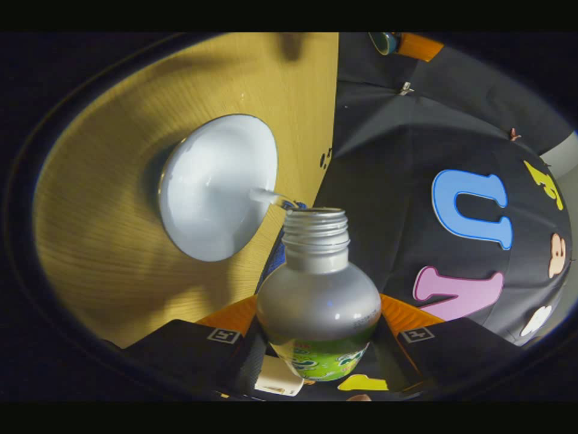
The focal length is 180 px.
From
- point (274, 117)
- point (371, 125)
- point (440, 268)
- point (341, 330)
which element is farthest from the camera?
point (371, 125)

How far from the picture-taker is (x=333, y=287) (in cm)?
7.8

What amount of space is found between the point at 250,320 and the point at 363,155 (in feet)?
1.948

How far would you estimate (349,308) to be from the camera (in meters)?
0.072

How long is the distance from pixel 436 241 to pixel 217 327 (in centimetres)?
49.7

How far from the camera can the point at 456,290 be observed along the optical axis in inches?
10.55

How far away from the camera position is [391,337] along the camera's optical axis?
0.060 m

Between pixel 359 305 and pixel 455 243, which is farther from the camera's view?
pixel 455 243

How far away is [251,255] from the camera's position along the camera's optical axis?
0.232m

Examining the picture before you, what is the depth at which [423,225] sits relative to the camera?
1.235 ft

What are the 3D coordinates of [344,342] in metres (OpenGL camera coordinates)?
(0.026, -0.074, -0.069)

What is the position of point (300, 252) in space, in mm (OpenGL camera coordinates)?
(5, -19, -84)

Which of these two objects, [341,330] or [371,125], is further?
[371,125]

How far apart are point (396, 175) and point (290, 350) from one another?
553 millimetres

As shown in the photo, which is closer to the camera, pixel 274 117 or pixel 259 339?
pixel 259 339

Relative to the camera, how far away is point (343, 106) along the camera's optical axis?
1.616 feet

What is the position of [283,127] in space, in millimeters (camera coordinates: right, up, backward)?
(-12, 130, -206)

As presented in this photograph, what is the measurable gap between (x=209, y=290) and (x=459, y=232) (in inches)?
22.40

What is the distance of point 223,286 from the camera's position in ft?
0.585

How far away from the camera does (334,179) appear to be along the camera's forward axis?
0.537 m

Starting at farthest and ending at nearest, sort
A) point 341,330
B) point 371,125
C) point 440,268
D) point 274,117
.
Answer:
point 371,125
point 440,268
point 274,117
point 341,330

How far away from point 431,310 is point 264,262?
0.420 meters

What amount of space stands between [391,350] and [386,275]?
0.374 meters
